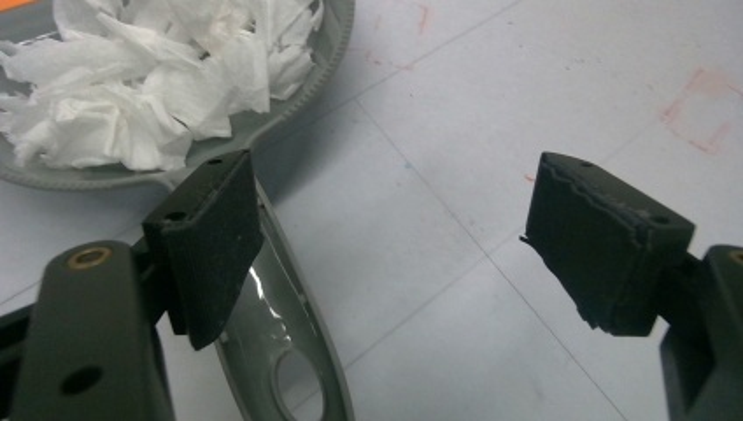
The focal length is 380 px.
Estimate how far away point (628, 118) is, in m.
0.177
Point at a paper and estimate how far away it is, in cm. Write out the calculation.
Position in the image: (158, 65)
Opposite edges: (32, 85), (300, 85)
Size in pixels = 300 - 32 = 268 px
True size ≈ 11.3 cm
Distance = focal length * true size / size in pixels = 380 * 11.3 / 268 = 16.0 cm
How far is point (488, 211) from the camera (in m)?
0.158
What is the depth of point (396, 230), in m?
0.153
